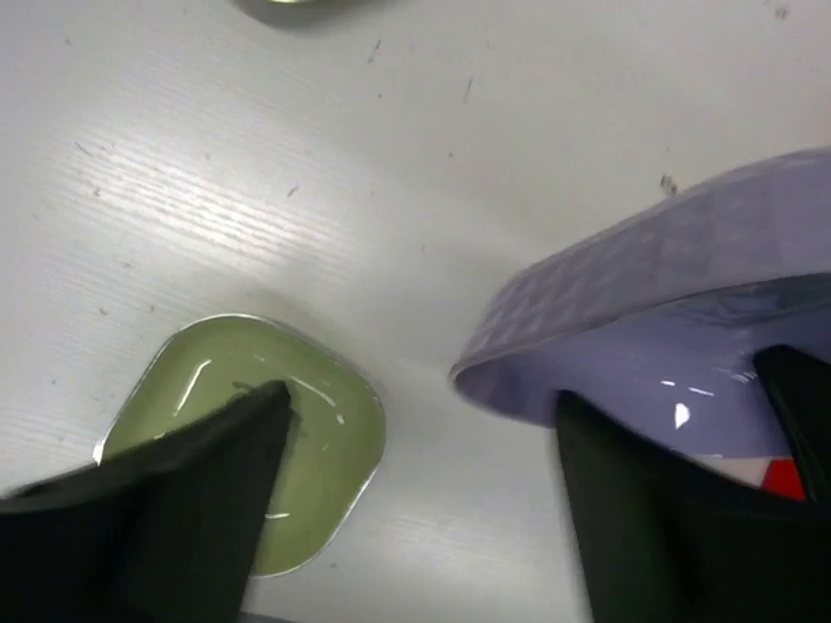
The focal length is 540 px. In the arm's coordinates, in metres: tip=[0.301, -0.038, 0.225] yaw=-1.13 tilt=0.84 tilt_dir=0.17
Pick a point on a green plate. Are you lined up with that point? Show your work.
Green plate: at (328, 438)
Where the gripper would land if lowered vertically: (339, 334)
Offset right in the image: about -0.008 m
Offset up in the image: about -0.069 m
Image right, in the arm's axes = (cos(yaw), sin(yaw)) = (cos(-1.13), sin(-1.13)) = (0.427, -0.904)
Image up, in the arm's axes = (-sin(yaw), cos(yaw)) = (0.904, 0.427)
Move = offset right * image right + offset up * image up = -0.008 * (0.427, -0.904) + (-0.069) * (0.904, 0.427) = (-0.066, -0.022) m
Target = tip + move = (0.301, -0.038) + (-0.066, -0.022) = (0.235, -0.060) m
Distance to move = sqrt((-0.066)^2 + (-0.022)^2) = 0.070 m
Lined up (within 0.02 m)? 0.070 >= 0.02, so no
